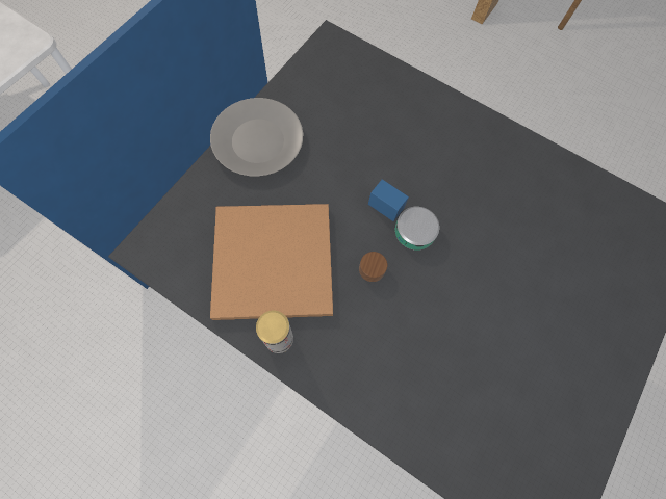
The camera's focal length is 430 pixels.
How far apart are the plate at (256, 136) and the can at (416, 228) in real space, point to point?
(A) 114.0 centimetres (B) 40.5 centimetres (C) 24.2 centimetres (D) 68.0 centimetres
(B) 40.5 centimetres
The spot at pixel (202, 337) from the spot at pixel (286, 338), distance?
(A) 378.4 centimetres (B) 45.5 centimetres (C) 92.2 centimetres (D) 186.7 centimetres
(C) 92.2 centimetres
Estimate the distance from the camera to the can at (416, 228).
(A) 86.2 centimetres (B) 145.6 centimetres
(A) 86.2 centimetres
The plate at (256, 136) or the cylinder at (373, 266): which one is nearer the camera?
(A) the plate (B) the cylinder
(B) the cylinder
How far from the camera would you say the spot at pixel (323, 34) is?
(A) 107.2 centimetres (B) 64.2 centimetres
(A) 107.2 centimetres
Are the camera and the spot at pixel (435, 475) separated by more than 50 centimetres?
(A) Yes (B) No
(A) Yes
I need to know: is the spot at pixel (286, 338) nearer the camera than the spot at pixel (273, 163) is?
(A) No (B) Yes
(B) Yes
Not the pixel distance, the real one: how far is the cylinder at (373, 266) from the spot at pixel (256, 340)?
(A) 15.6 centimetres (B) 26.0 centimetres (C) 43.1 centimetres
(B) 26.0 centimetres
